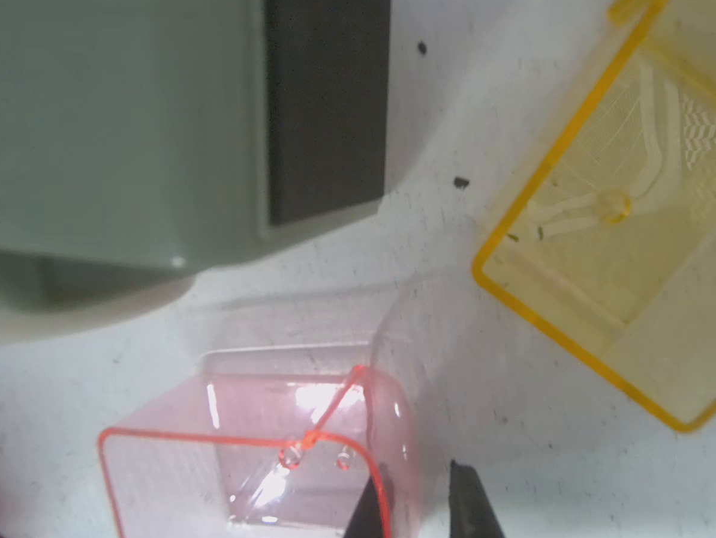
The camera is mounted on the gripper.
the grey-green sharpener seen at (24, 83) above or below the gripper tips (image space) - above
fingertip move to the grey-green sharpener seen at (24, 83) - 2 in to the left, then 3 in up, then 1 in back
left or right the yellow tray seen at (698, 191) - right
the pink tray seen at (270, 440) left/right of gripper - left
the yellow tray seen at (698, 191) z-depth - 3 in
